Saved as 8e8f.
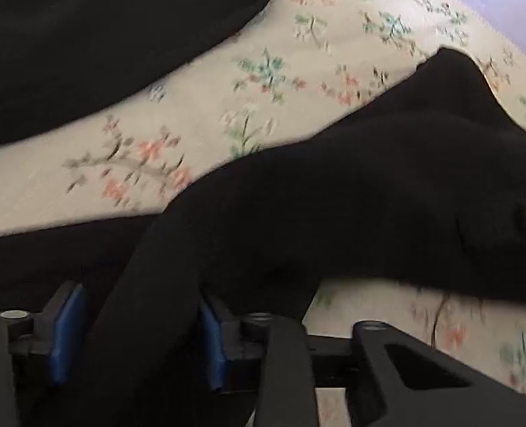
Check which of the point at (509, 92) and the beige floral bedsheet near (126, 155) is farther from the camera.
The point at (509, 92)
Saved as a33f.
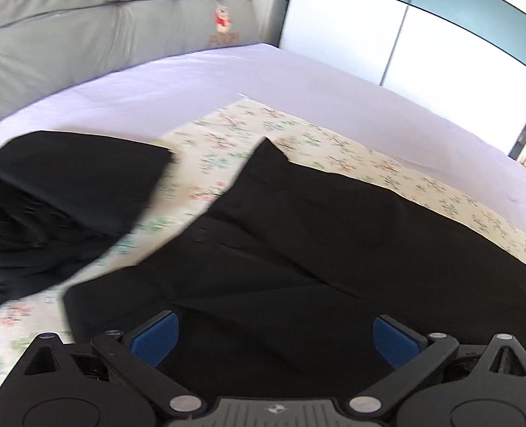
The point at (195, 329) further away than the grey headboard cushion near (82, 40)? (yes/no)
No
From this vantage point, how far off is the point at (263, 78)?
30.7 inches
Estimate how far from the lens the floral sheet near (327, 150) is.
20.4 inches
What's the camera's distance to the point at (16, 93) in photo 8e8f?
7.8 inches
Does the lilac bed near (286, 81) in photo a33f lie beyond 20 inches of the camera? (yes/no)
Yes
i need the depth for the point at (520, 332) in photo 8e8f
7.7 inches
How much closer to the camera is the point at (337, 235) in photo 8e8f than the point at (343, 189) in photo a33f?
9.5 inches
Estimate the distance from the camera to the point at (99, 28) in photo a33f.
22.2 inches
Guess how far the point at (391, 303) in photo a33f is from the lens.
11.2 inches
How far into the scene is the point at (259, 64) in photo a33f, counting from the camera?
35.0 inches
